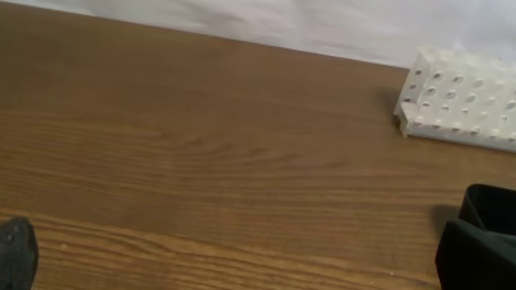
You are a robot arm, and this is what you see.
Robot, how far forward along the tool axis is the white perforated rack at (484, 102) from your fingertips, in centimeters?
34.3 cm
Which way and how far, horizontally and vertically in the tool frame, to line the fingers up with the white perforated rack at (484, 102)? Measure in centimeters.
25.3 cm right, 13.6 cm down
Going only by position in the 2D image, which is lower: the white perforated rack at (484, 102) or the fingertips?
the fingertips
